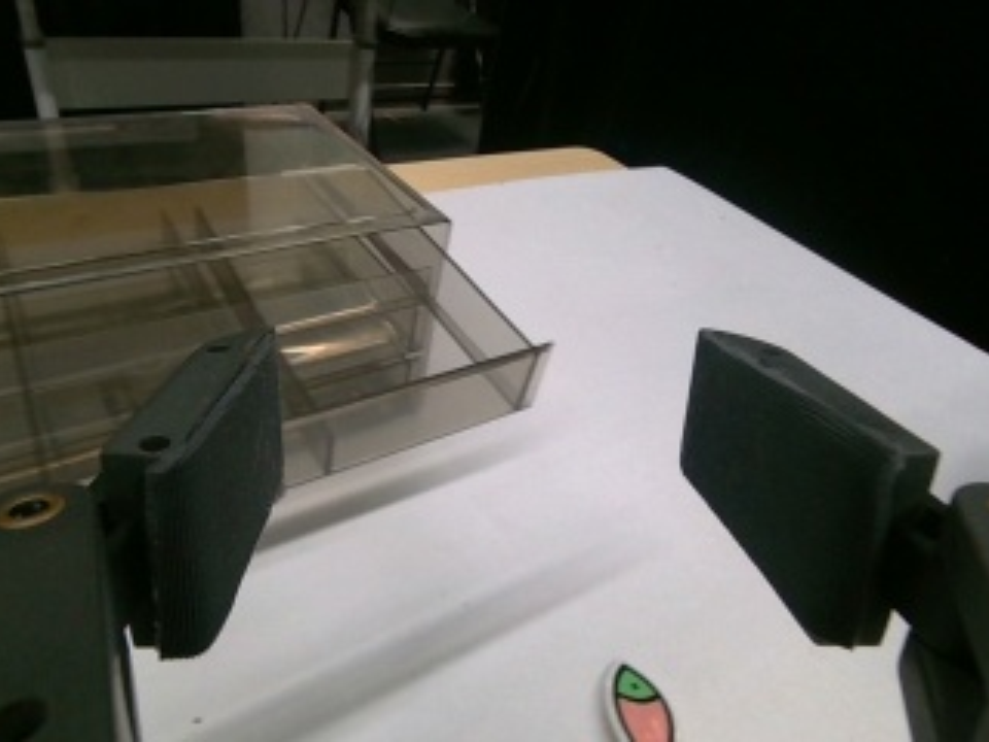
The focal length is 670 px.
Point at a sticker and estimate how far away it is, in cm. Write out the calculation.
Pixel: (635, 703)
Edge pixels: (607, 703), (666, 703)
Size in the image = 666 - 607 = 59 px
Physical size ≈ 2.1 cm
Distance = focal length · physical size / size in the image = 670 · 2.1 / 59 = 23.8 cm
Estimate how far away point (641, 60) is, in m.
1.116
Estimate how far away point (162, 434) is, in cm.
7.2
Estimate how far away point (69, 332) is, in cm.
20.8
